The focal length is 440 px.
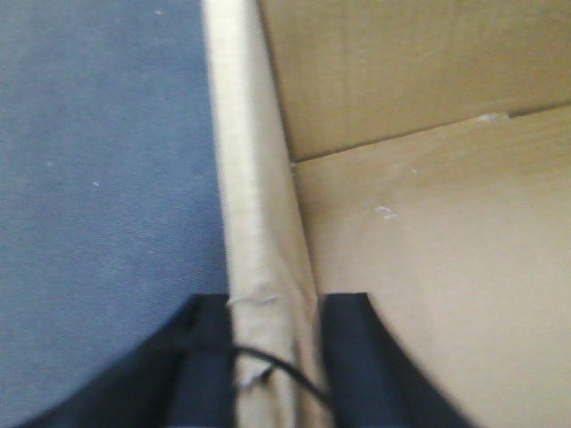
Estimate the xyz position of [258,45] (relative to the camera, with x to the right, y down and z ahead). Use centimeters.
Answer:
(-0.5, -4.6, 13.7)

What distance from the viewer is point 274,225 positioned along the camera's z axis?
0.366ft

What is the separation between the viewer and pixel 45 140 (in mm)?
419

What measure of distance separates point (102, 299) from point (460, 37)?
300mm

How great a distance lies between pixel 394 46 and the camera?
232 mm

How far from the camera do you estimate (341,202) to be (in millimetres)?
302

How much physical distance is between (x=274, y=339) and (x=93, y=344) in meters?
0.28

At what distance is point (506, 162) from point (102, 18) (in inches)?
16.68

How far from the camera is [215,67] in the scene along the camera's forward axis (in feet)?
0.39

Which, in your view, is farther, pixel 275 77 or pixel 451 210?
pixel 451 210

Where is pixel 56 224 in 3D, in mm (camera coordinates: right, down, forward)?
(-182, 24, 374)

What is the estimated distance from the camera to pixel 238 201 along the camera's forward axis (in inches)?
3.98

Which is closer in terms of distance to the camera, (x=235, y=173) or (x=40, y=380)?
(x=235, y=173)

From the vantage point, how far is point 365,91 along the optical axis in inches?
10.39

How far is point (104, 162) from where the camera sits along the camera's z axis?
1.296 feet

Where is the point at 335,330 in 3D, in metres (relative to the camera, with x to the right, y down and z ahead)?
(0.012, 0.027, 0.087)

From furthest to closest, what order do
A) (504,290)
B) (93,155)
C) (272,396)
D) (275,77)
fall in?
1. (93,155)
2. (504,290)
3. (275,77)
4. (272,396)

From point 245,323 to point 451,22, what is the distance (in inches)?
7.97

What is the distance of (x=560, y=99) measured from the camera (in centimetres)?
31.2

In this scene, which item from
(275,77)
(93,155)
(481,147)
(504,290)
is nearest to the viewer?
(275,77)

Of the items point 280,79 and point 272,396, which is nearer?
point 272,396

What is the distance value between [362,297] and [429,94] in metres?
0.22

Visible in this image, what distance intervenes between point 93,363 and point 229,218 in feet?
0.90
